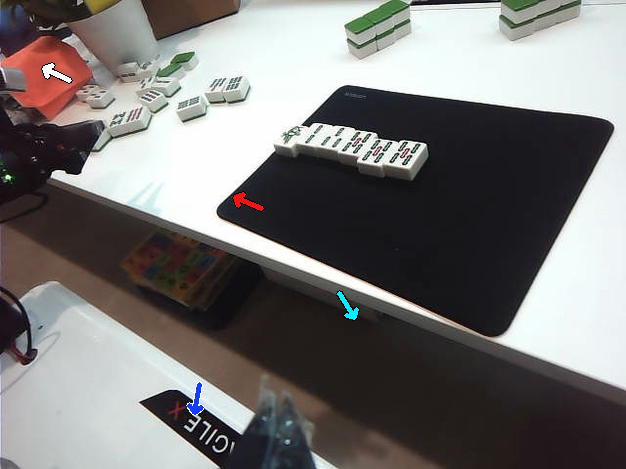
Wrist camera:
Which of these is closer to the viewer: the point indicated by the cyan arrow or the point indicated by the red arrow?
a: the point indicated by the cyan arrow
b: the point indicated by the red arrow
b
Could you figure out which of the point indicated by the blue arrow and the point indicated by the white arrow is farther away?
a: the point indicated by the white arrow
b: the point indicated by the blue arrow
a
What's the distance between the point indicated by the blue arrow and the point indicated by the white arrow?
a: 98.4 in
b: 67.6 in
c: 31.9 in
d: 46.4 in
c
